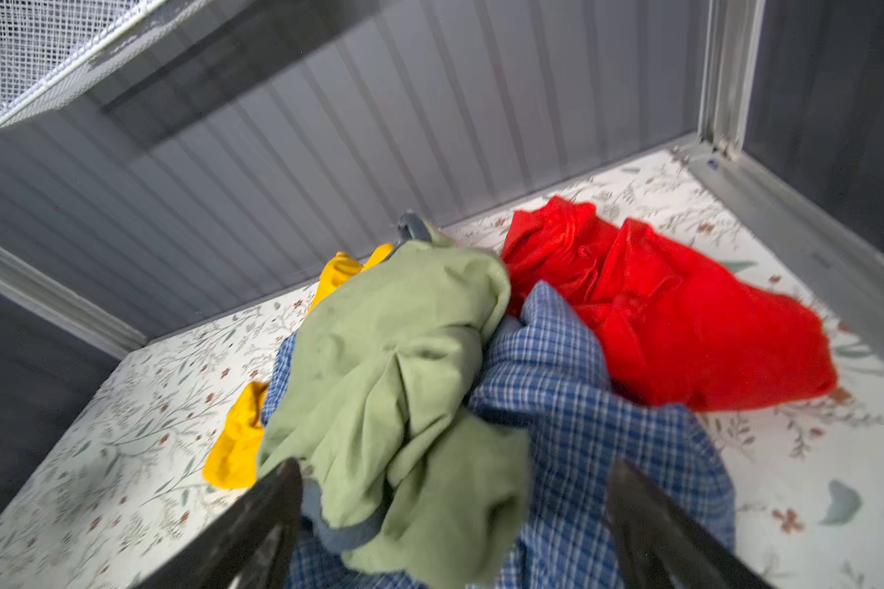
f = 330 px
Which way should the gripper drift, left or right, to bump into the mustard yellow garment at <228, 468>?
left
To hold on to the mustard yellow garment at <228, 468> for as long as possible while panning, which way should the camera go, right or left?
left
